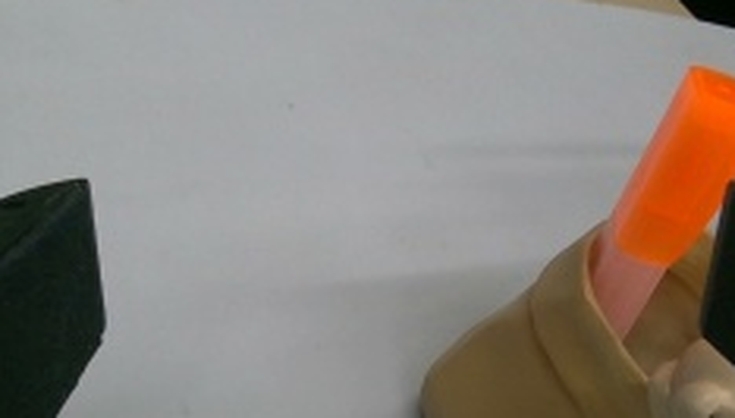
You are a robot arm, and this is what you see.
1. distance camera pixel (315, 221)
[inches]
I'd say 9.8 in.
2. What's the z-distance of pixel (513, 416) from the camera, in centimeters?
Around 17.6 cm.
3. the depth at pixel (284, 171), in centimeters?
It's 25.9 cm away.
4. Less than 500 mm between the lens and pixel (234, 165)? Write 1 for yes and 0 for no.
1
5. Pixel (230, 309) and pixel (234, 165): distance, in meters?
Estimated: 0.062 m.
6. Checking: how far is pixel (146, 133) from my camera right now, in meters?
Maybe 0.243 m.
